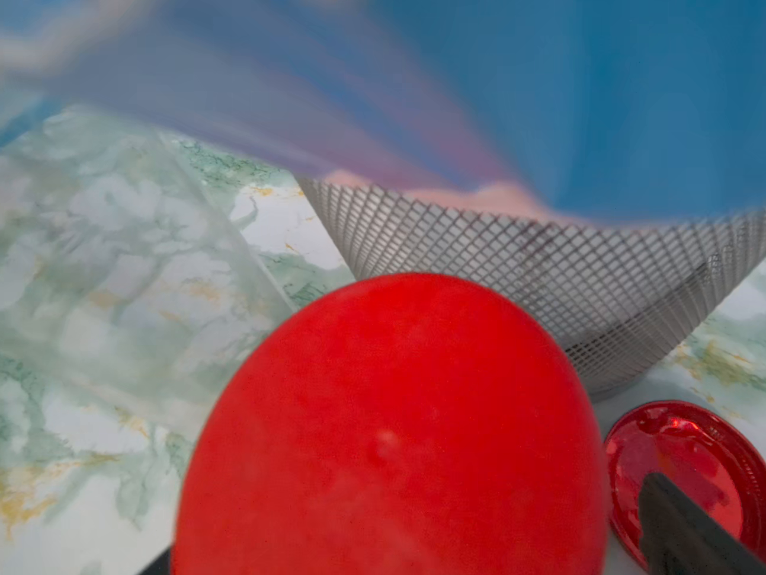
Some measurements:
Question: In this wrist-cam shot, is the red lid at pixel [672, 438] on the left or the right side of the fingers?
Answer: Right

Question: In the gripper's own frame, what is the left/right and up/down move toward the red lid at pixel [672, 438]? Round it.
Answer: 0.10 m right, 0.05 m down

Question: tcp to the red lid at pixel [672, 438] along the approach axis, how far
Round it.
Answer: About 0.06 m

